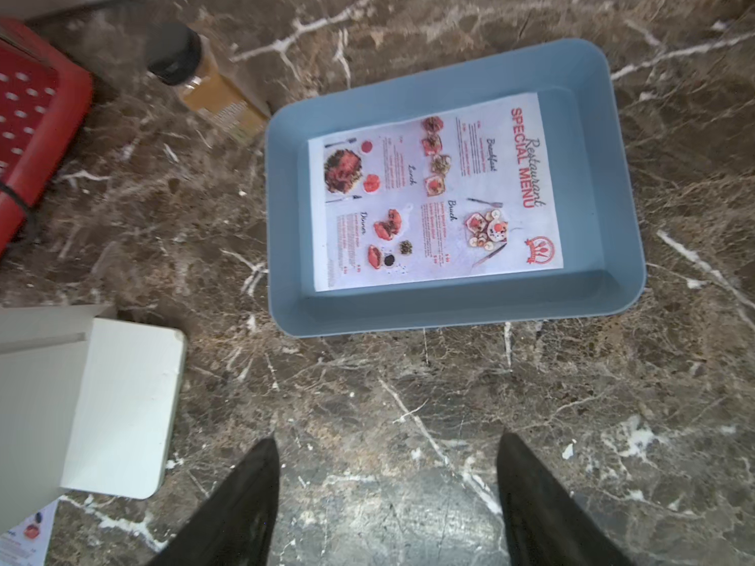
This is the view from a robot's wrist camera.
Q1. Would turning the camera left reduce the error in centring the blue tray seen at (563, 70)?
A1. No.

Q2. If you stood behind the camera looking the way it points, which hand would be on the side of the blue tray seen at (563, 70): right or left?
A2. Right.

